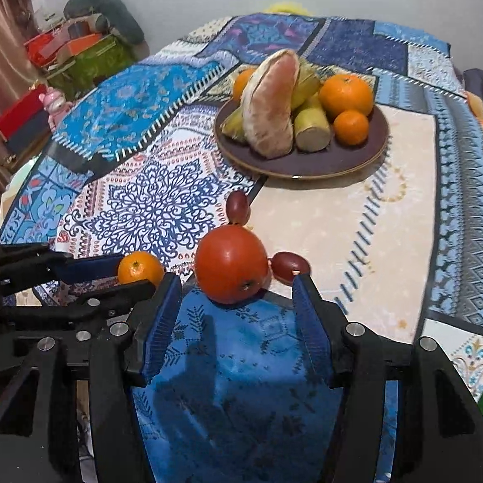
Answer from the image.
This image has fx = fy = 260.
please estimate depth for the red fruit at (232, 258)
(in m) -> 0.146
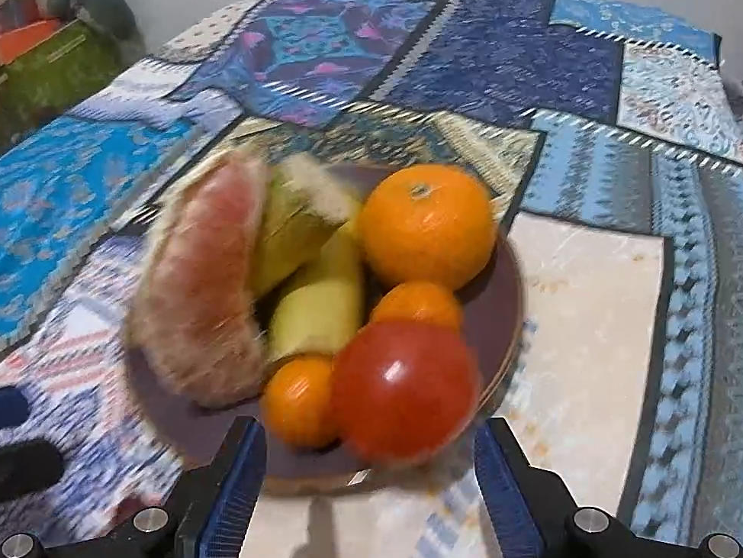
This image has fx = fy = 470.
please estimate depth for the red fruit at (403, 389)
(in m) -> 0.137
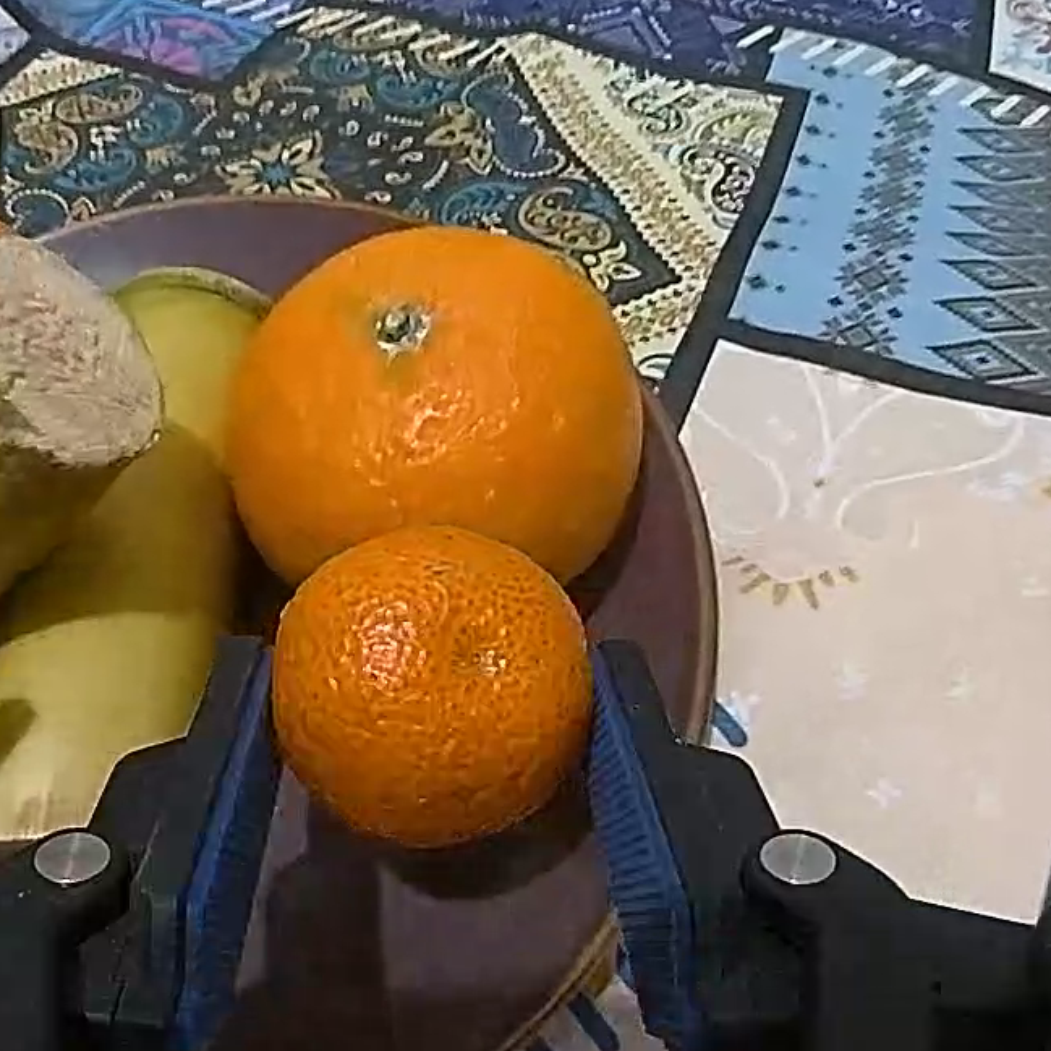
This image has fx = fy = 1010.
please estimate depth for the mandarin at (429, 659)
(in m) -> 0.102
